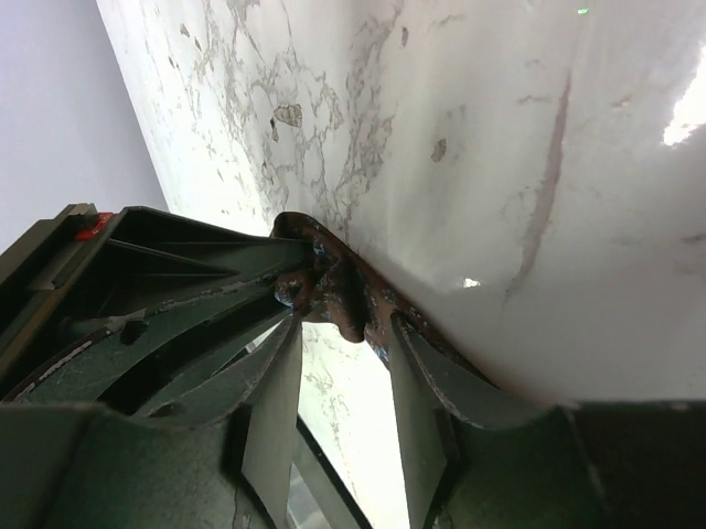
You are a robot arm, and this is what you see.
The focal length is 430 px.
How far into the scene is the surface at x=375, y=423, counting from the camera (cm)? Its depth is about 22.6 cm.
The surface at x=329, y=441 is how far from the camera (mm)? That's 337 mm.
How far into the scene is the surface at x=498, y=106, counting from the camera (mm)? It's about 87 mm away.
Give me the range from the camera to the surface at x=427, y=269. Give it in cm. 13.1 cm from the camera.
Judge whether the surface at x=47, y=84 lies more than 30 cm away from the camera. Yes.
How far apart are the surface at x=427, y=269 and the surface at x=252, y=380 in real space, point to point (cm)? About 6.5 cm, straight-line.
